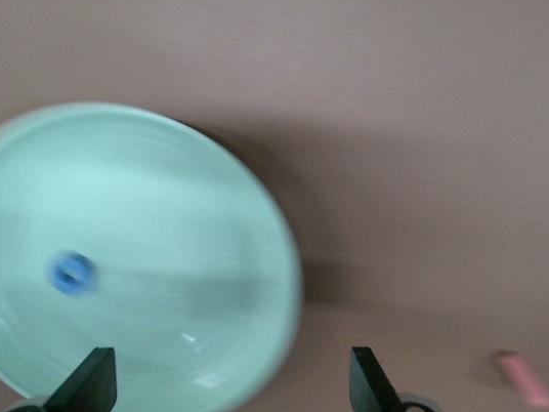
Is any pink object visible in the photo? Yes, a pink object is partly visible near the right edge.
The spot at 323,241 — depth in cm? about 23.9 cm
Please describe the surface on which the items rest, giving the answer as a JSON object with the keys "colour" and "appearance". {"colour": "brownish beige", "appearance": "plain and smooth"}
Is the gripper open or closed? It is open.
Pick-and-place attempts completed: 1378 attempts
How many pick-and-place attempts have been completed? A total of 1378 pick-and-place attempts have been completed.
